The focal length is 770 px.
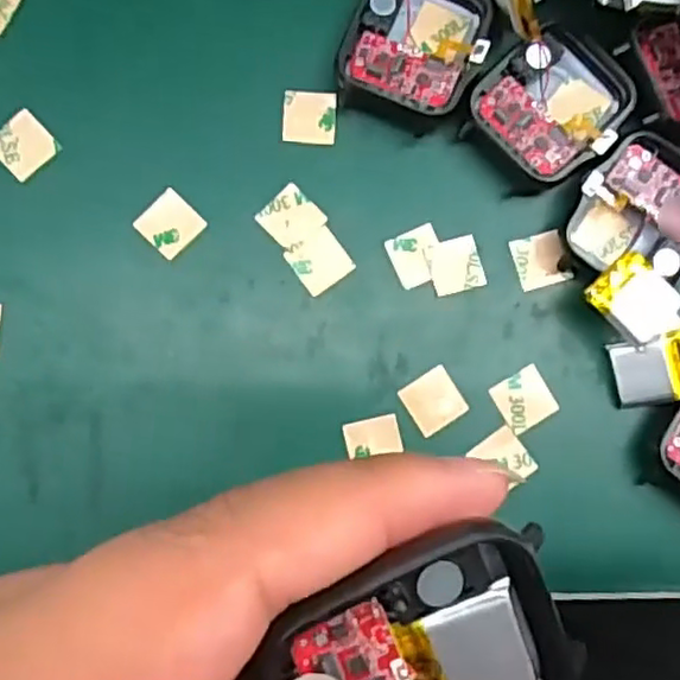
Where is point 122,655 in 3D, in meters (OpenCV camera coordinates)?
(-0.026, 0.038, 0.094)

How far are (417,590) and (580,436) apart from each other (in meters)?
0.126

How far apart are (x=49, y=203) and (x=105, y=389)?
5.5 cm

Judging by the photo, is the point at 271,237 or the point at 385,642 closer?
the point at 385,642

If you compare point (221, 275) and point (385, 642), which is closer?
point (385, 642)

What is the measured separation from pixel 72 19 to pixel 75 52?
10mm

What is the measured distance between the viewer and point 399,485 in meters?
0.114

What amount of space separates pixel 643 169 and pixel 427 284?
0.228ft

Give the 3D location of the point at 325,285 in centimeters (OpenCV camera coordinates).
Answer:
(-0.4, -1.6, 21.9)

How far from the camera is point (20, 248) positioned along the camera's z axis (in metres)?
0.212

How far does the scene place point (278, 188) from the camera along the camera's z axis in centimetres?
22.1

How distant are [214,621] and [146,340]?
12.7cm

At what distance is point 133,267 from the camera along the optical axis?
0.215 meters

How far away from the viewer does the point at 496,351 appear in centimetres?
22.2

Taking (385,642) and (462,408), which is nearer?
(385,642)

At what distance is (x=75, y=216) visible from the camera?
21.5 centimetres

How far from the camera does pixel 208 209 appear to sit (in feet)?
0.716

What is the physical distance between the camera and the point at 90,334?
21.2 centimetres

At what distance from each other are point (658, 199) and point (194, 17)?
14.4 cm

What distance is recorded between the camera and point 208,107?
221 mm

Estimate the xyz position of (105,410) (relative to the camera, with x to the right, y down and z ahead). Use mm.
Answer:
(-65, 19, 211)
